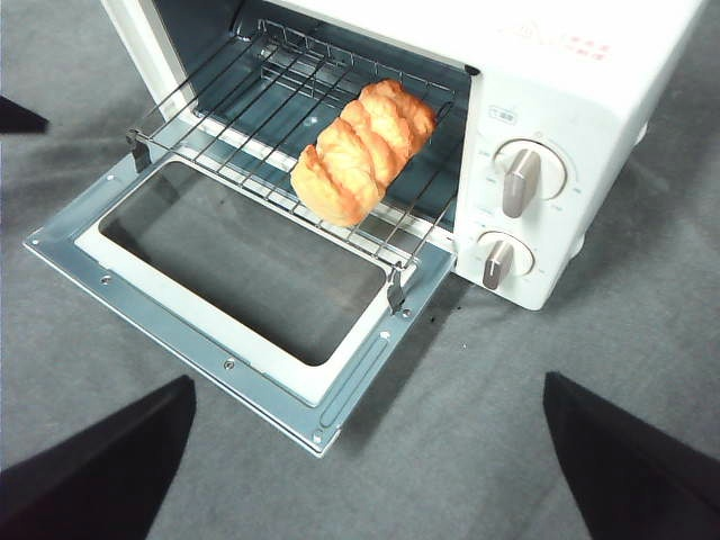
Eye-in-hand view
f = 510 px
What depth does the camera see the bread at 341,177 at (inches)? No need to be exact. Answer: 12
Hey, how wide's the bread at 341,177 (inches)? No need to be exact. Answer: 2
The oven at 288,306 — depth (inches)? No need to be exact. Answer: 16
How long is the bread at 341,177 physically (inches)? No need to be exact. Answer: 4
